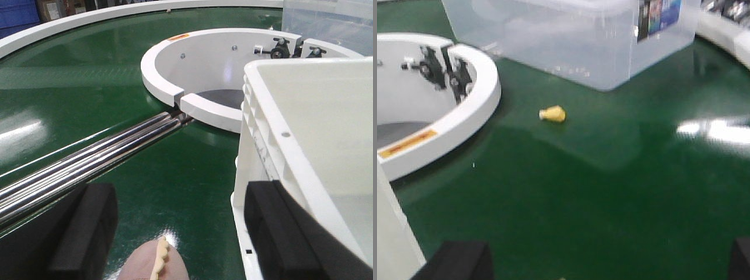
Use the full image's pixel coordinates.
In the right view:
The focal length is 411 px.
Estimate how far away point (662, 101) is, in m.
0.737
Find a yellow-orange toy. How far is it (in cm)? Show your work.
Pixel: (553, 114)
Opposite edges: (538, 113), (565, 113)
Span in pixels = 565 - 538 = 27 px
Real span ≈ 4.8 cm
Distance = focal length × real span / span in pixels = 411 × 4.8 / 27 = 73.1 cm
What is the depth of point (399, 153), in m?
0.585
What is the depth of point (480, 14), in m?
0.931
